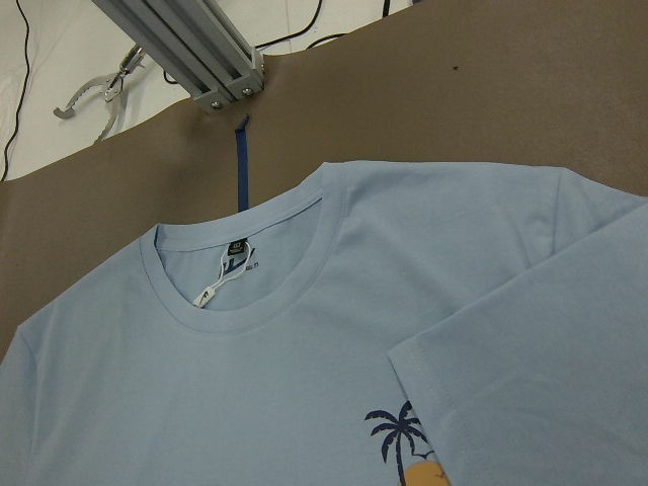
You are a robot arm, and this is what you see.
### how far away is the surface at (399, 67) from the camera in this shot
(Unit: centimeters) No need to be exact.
37 centimeters

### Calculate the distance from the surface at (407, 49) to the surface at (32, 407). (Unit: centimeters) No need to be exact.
44 centimeters

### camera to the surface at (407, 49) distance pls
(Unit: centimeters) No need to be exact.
37 centimeters

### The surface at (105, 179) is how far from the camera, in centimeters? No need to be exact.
47 centimeters

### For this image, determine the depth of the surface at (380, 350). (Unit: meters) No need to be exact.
0.30 meters

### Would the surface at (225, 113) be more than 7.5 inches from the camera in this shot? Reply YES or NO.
YES

